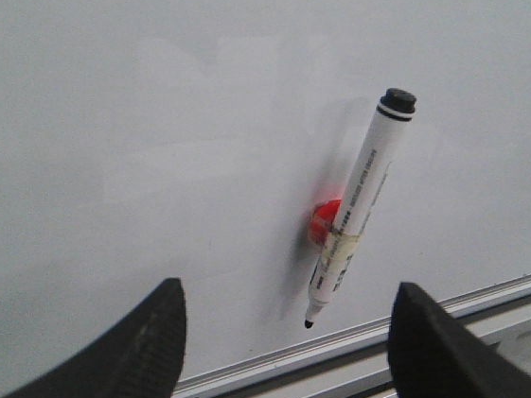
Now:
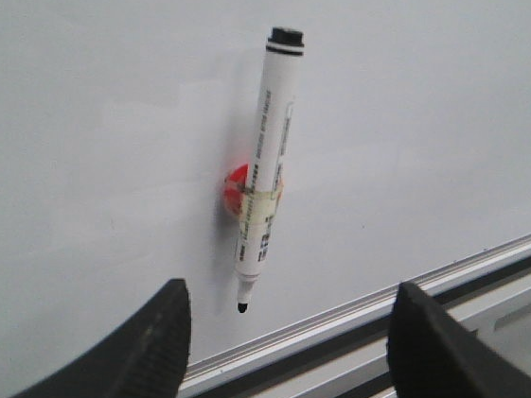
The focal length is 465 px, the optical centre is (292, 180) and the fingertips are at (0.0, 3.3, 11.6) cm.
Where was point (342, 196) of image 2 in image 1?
[409, 228]
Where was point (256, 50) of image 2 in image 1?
[364, 100]
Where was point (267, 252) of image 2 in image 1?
[341, 283]
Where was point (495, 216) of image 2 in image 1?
out of view
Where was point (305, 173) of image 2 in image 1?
[381, 208]
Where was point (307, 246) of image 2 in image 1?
[368, 269]
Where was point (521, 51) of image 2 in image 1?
out of view
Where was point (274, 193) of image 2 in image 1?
[359, 236]
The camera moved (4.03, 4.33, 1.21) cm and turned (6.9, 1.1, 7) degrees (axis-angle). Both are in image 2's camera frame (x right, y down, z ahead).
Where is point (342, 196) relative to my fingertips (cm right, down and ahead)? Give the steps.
Same point in image 1: (409, 228)
Lens distortion: small
Without the rotation = (409, 228) rotated by (-6.9, -1.1, -7) degrees = (410, 271)
Disparity in y = 271 − 196 = 75 px
Pixels from centre = 271 − 180 = 91 px
Depth = (focal length × move down − pixels from centre × move ahead) ÷ disparity = (465 × 4.33 − 91 × 1.21) ÷ 75 = (2013.45 − 110.11) ÷ 75 = 1903.34 ÷ 75 = 25.4 cm
Right of the camera = (x − centre x) × depth ÷ focal length = (342 − 292) × 25.4 ÷ 465 = 2.7 cm
Down from the camera = (y − centre y) × depth ÷ focal length = (196 − 180) × 25.4 ÷ 465 = 0.9 cm
Offset = (right, down, depth) − fingertips = (2.7, 0.9, 25.4) − (0.0, 3.3, 11.6) = (2.7, -2.4, 13.8) cm
If I closed now, would that point be between the fingertips? no
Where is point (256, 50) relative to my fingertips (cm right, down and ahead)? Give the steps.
Same point in image 1: (364, 100)
Lens distortion: small
Without the rotation = (364, 100) rotated by (-6.9, -1.1, -7) degrees = (347, 149)
Disparity in y = 149 − 50 = 99 px
Pixels from centre = 149 − 180 = -31 px
Depth = (focal length × move down − pixels from centre × move ahead) ÷ disparity = (465 × 4.33 − (-31) × 1.21) ÷ 99 = (2013.45 − (-37.51)) ÷ 99 = 2050.96 ÷ 99 = 20.7 cm
Right of the camera = (x − centre x) × depth ÷ focal length = (256 − 292) × 20.7 ÷ 465 = -1.6 cm
Down from the camera = (y − centre y) × depth ÷ focal length = (50 − 180) × 20.7 ÷ 465 = -5.8 cm
Offset = (right, down, depth) − fingertips = (-1.6, -5.8, 20.7) − (0.0, 3.3, 11.6) = (-1.6, -9.1, 9.1) cm
If I closed now, would that point be between the fingertips? no
